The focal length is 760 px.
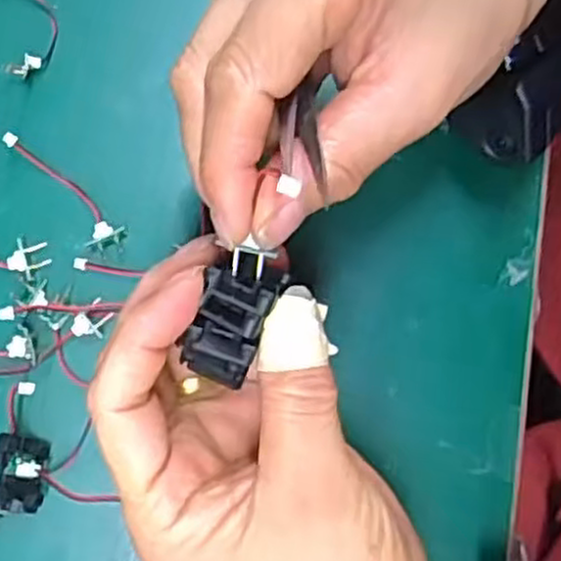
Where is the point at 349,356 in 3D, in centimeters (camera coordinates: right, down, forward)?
(2.5, 2.8, 29.6)

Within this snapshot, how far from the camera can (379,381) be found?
297 millimetres

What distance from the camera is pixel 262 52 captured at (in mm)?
172

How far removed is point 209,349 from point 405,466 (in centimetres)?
11.9

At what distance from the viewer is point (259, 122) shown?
0.179 m

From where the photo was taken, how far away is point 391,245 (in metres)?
0.296

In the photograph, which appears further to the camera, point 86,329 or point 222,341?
point 86,329

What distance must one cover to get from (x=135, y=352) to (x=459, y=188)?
15.7 cm

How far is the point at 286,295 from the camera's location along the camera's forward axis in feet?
0.684

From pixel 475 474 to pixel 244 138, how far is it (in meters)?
0.177

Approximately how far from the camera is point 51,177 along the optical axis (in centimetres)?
29.2

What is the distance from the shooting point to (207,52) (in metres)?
0.188

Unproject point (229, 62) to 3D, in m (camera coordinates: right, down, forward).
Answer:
(-0.012, -0.052, 0.175)

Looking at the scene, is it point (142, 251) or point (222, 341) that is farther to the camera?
point (142, 251)

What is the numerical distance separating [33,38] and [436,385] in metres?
0.209

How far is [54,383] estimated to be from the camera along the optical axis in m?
0.290

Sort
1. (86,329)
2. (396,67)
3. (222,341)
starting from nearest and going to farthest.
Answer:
(396,67) < (222,341) < (86,329)

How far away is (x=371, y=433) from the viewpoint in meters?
0.298

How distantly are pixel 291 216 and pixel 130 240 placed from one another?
4.48 inches

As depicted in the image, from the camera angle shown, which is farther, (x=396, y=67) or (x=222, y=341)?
(x=222, y=341)

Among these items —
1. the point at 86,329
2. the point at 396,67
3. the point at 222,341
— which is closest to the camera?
the point at 396,67

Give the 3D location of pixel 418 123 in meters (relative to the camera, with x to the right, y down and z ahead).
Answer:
(0.035, -0.041, 0.196)
